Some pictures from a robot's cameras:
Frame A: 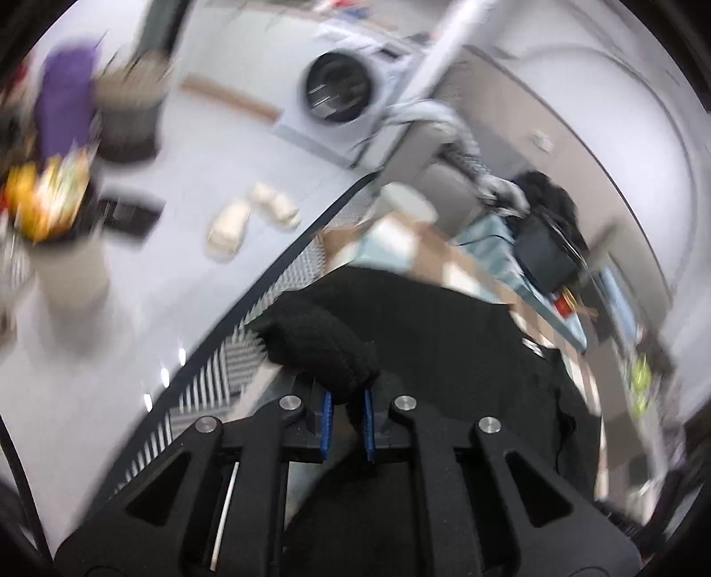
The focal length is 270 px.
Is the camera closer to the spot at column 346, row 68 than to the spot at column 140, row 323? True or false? False
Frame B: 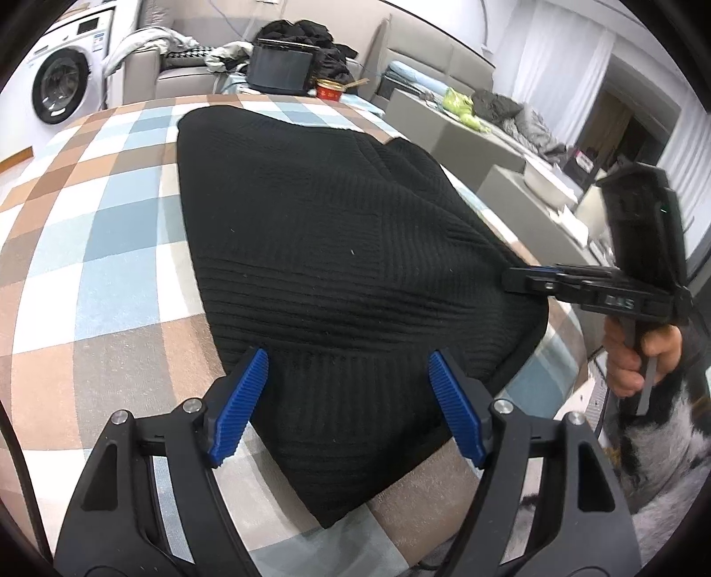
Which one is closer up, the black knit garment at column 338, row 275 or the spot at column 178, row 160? The black knit garment at column 338, row 275
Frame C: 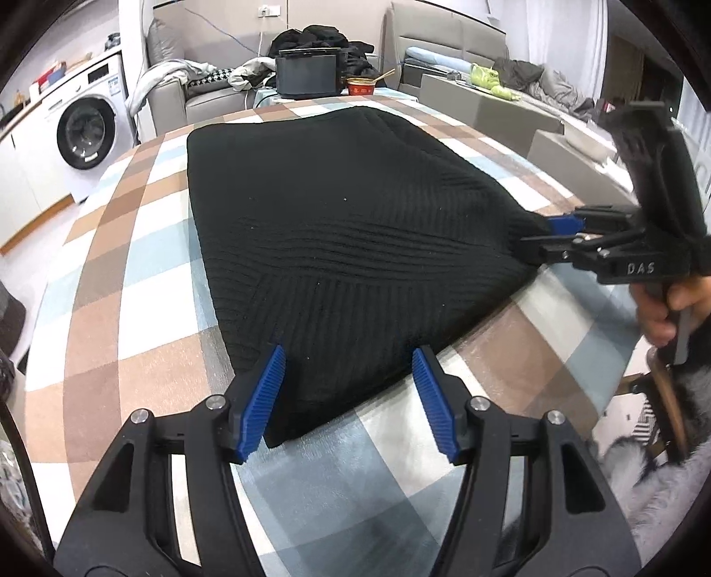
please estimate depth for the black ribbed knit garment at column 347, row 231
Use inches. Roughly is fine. 7 inches
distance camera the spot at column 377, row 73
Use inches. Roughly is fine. 43 inches
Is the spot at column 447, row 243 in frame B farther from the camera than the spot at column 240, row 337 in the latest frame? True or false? True
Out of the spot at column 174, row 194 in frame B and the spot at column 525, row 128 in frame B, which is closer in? The spot at column 174, row 194 in frame B
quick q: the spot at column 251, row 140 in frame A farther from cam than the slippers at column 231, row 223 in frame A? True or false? True
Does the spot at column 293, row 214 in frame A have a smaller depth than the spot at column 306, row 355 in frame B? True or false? False
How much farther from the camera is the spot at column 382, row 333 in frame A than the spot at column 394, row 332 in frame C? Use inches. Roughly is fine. 3 inches
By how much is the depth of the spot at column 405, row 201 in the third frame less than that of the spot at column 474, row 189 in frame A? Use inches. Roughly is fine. 42 inches
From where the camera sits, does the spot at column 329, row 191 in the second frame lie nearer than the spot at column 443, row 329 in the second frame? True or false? False
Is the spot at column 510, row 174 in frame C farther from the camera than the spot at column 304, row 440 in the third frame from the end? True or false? True
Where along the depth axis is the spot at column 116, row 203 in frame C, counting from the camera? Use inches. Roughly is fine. 10 inches
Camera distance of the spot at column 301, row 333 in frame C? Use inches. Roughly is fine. 5 inches
